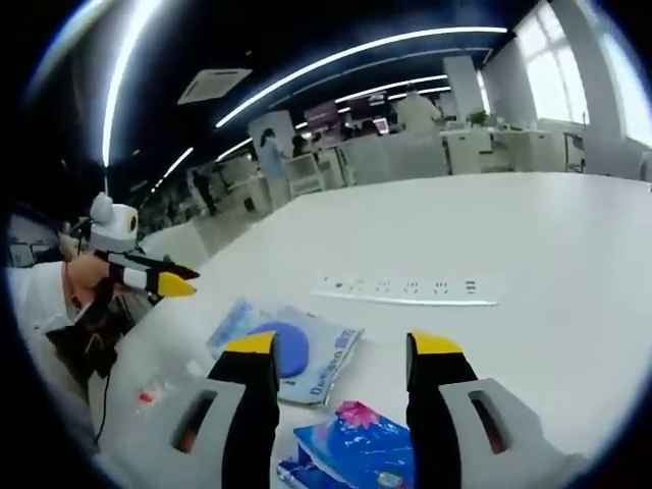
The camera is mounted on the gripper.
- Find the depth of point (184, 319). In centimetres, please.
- Point (184, 319) has a depth from the camera of 35.4 centimetres.
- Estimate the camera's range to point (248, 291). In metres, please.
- In camera coordinates, point (248, 291) has a depth of 0.395 metres.
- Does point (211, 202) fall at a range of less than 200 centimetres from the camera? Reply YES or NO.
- NO
